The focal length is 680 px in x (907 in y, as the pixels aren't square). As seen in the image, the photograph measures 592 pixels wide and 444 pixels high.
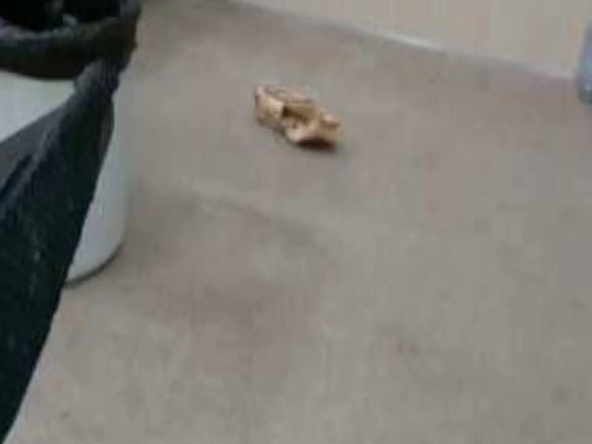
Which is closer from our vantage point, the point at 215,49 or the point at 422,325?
the point at 422,325

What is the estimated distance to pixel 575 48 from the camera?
66.24 inches

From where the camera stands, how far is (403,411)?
784mm

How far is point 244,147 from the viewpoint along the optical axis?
124.3cm

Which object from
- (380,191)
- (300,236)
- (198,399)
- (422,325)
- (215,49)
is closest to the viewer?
(198,399)

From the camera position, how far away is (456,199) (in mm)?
1162

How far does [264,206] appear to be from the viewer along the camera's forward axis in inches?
43.10

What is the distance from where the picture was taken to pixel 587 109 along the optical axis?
1549 millimetres

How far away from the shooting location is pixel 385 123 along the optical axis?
54.15 inches

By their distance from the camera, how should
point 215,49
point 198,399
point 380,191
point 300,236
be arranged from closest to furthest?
point 198,399
point 300,236
point 380,191
point 215,49

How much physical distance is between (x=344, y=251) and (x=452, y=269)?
0.16 meters

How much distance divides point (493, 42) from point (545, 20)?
0.452 feet

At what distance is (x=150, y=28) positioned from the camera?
1.67m

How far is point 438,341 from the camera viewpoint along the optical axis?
878 millimetres

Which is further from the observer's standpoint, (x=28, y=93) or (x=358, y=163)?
(x=358, y=163)

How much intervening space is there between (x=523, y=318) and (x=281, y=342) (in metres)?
0.33

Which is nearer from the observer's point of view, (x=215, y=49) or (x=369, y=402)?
(x=369, y=402)

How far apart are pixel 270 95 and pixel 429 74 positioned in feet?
1.61

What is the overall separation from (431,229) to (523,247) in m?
0.15

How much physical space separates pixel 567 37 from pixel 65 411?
140.2 centimetres

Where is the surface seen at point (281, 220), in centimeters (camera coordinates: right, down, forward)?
(-2.0, -0.3, 107.0)

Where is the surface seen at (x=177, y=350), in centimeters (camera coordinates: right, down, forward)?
(-13.5, 11.0, 83.4)

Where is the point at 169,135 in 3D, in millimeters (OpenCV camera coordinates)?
(-225, -119, 1256)
